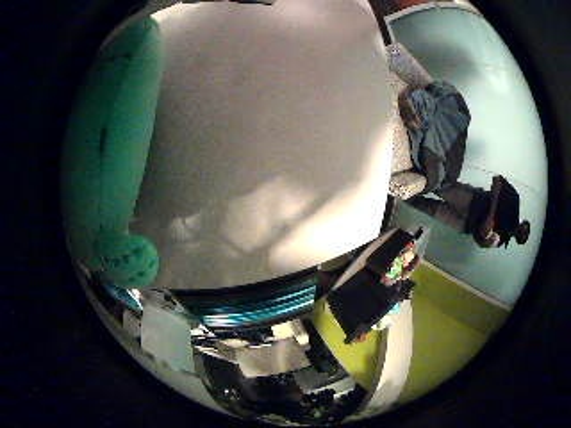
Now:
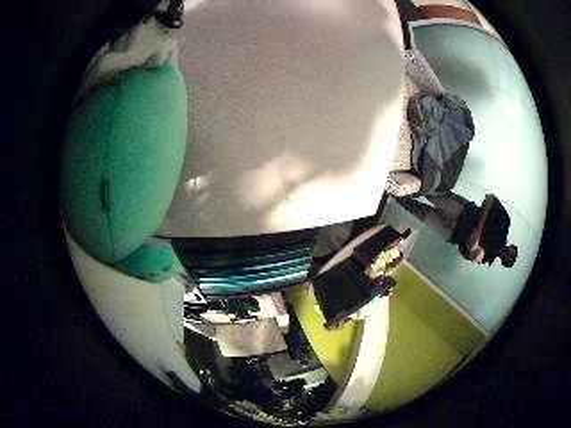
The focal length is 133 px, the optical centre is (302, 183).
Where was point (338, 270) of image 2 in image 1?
[352, 283]
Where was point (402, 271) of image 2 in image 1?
[419, 272]
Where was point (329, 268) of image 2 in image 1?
[342, 282]
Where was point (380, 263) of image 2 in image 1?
[396, 269]
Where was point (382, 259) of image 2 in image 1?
[397, 265]
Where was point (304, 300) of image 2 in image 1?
[321, 316]
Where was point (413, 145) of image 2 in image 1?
[410, 142]
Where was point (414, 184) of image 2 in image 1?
[419, 182]
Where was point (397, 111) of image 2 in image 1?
[388, 112]
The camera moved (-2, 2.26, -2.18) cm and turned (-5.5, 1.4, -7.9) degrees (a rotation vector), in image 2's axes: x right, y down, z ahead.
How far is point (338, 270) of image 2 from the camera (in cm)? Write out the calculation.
Same point in image 1: (352, 283)
Lens distortion: too large to triangulate
Depth ≈ 73.1 cm
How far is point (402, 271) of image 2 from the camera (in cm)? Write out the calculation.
Same point in image 1: (419, 272)
Lens distortion: too large to triangulate
Depth ≈ 122.8 cm
